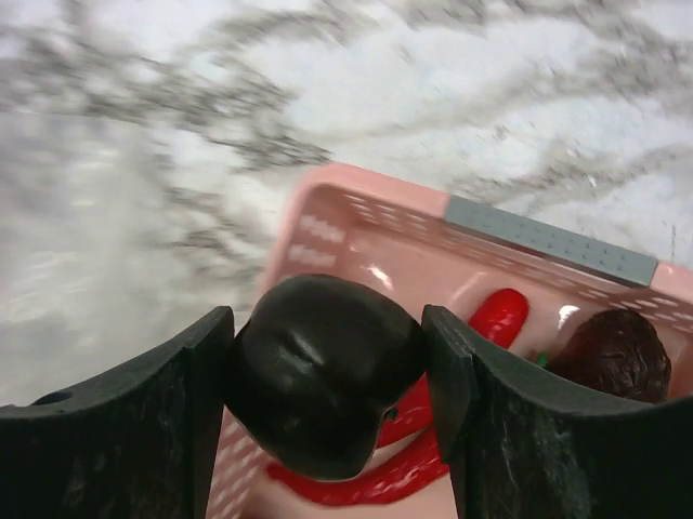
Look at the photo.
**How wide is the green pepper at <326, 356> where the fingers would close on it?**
0.049 m

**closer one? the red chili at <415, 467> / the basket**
The red chili

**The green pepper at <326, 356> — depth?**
0.111 m

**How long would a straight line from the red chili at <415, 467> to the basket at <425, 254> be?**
0.115 m

